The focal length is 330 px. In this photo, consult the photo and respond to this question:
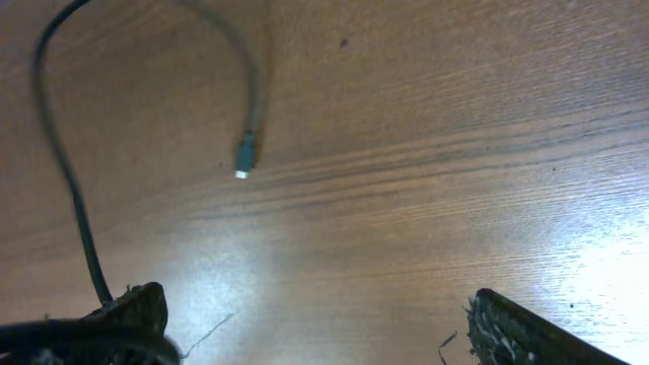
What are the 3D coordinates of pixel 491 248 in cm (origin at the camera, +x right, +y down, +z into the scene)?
(12.4, 4.9, 23.9)

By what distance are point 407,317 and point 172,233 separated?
0.229m

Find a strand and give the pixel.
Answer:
(75,194)

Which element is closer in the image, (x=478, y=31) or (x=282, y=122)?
(x=478, y=31)

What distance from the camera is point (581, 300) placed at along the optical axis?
0.763 ft

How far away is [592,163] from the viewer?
0.206m

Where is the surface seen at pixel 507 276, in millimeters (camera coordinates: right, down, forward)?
(138, 70, 242)

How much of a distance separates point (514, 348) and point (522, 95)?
180mm

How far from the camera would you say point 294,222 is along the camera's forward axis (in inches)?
10.92

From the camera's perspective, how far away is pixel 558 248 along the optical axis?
0.743ft

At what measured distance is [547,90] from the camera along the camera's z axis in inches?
7.90

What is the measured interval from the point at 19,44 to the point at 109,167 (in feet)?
0.443

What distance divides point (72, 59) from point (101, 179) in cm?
11.2

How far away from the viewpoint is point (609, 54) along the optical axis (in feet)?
0.614

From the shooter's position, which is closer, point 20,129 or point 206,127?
point 206,127

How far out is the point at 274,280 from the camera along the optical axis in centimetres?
30.2

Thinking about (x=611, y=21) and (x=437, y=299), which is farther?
(x=437, y=299)

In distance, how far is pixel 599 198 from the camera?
210mm

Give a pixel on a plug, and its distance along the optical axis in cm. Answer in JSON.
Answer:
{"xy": [243, 160], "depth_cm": 27.0}
